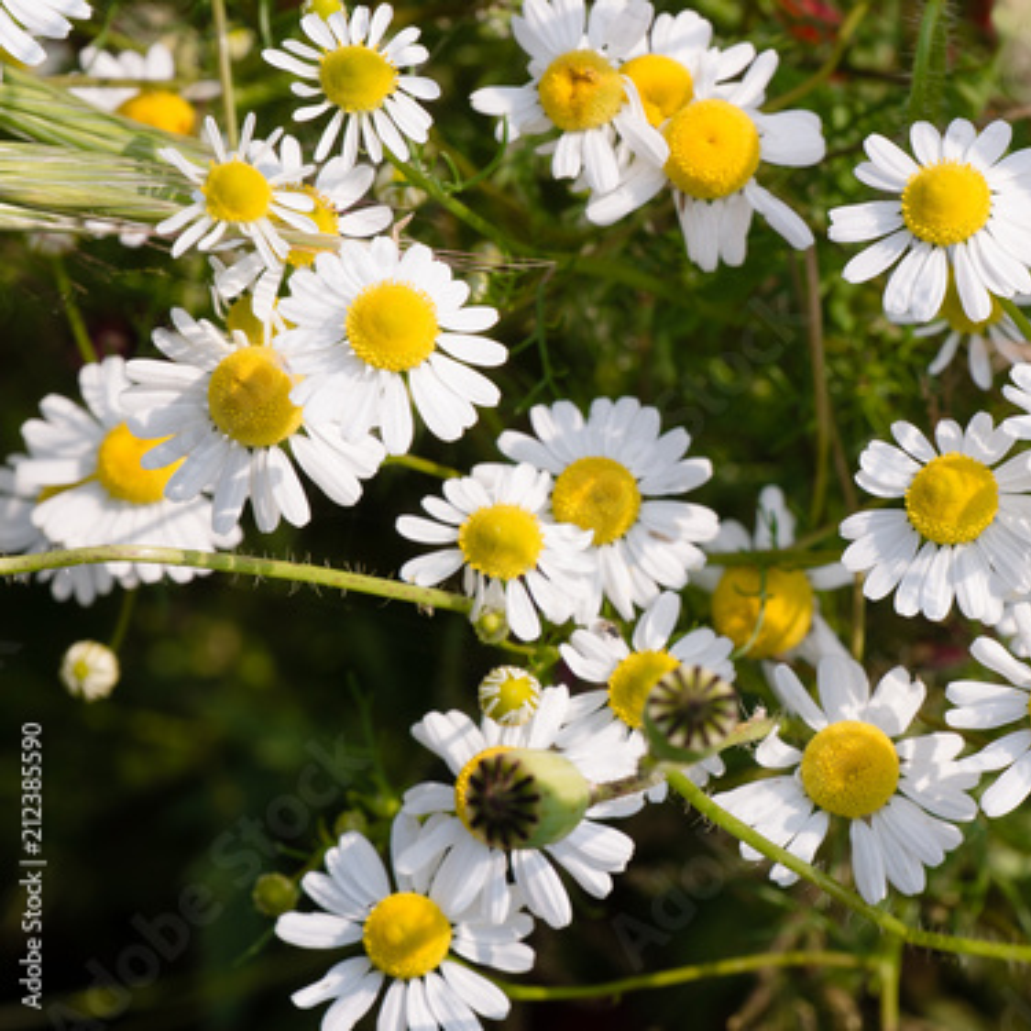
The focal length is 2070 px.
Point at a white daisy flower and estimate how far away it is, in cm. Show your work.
Pixel: (859, 779)
Edges: (773, 688), (944, 859)
Apparent size = √((944 - 773)² + (859 - 688)²) = 242 px
Actual size ≈ 2.2 cm
Distance = focal length · actual size / apparent size = 2070 · 2.2 / 242 = 18.8 cm
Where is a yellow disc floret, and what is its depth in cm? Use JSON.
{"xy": [850, 768], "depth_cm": 19.0}
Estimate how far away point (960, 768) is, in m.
0.188
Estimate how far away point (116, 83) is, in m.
0.225
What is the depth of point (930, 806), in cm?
18.9
